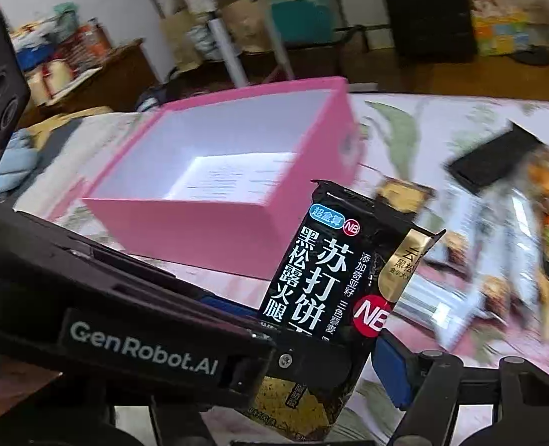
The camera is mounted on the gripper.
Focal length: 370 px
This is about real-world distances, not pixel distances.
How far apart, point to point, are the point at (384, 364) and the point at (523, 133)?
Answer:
They're about 38 cm apart.
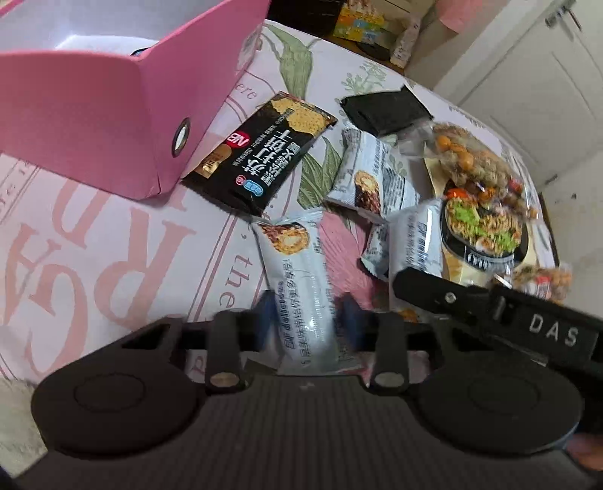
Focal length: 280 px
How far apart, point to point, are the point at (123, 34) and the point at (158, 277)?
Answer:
They're about 31 cm apart.
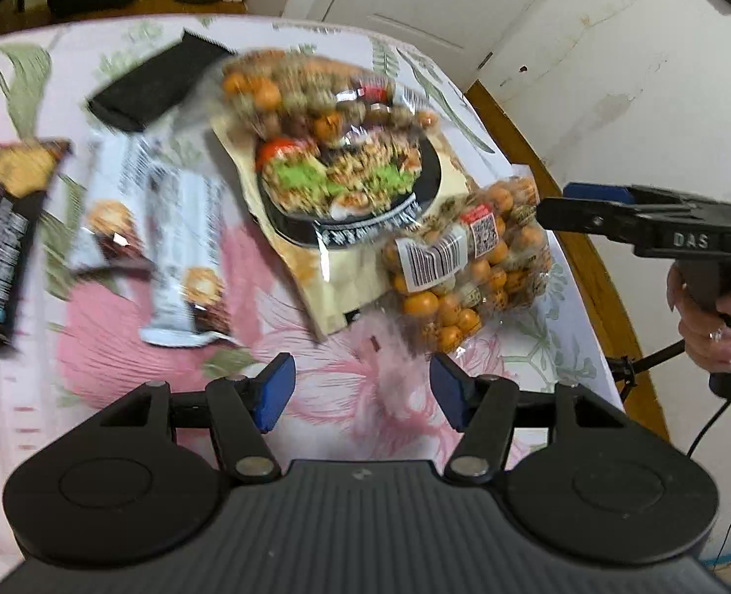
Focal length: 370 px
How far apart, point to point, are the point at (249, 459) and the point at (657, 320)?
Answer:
They're about 154 cm apart.
